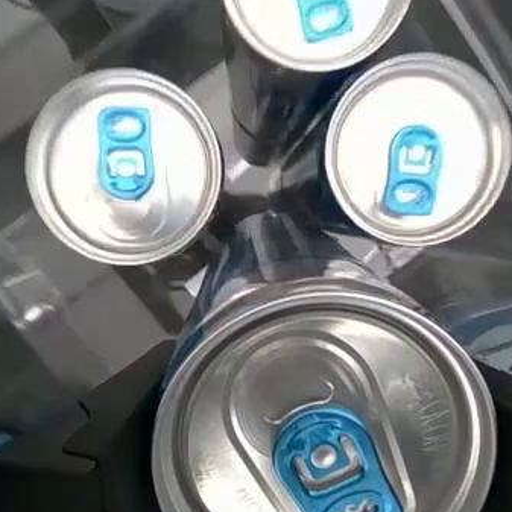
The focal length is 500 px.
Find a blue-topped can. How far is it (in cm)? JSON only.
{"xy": [420, 132], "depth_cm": 13.5}
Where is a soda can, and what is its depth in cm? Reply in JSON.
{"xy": [123, 146], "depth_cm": 13.4}
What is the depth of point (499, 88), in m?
0.276
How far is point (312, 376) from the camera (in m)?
0.073
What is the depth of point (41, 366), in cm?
28.0
